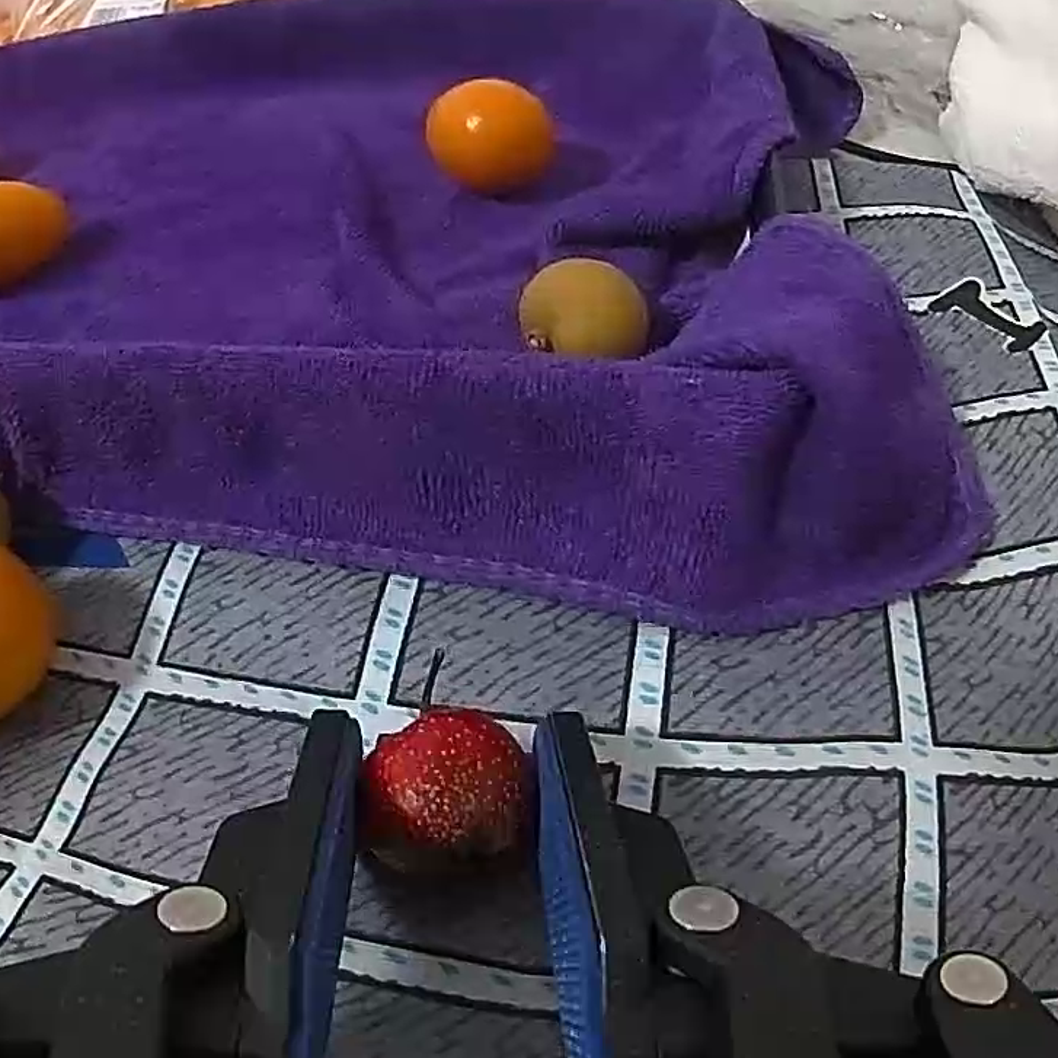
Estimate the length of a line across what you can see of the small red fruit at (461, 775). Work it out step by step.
Actual span ≈ 2.3 cm
Opposite edges: (397, 869), (499, 722)
Span in pixels = √((499 − 397)² + (869 − 722)²) = 179 px
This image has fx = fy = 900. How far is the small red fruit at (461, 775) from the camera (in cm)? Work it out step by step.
Depth = focal length × actual span ÷ span in pixels = 900 × 2.3 ÷ 179 = 11.6 cm
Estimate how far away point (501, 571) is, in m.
0.15
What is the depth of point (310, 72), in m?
0.29
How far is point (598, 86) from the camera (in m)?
0.26
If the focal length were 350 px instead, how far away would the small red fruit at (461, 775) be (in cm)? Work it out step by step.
Depth = focal length × actual span ÷ span in pixels = 350 × 2.3 ÷ 179 = 4.5 cm
